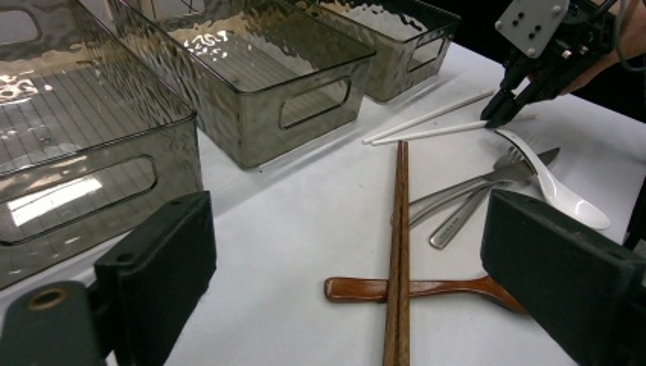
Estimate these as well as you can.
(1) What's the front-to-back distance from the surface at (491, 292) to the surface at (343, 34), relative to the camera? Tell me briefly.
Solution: In this image, the surface at (343, 34) is behind the surface at (491, 292) by roughly 4.3 in.
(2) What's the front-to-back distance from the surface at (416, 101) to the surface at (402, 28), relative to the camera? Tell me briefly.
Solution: In this image, the surface at (402, 28) is behind the surface at (416, 101) by roughly 2.8 in.
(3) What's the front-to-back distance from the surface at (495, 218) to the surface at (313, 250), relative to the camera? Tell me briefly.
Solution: In this image, the surface at (313, 250) is behind the surface at (495, 218) by roughly 5.9 in.
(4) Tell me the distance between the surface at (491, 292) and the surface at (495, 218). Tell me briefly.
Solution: The estimated distance from the surface at (495, 218) to the surface at (491, 292) is 6.4 in.
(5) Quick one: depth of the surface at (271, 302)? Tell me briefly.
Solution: Looking through the camera, the surface at (271, 302) is about 8.2 in away.
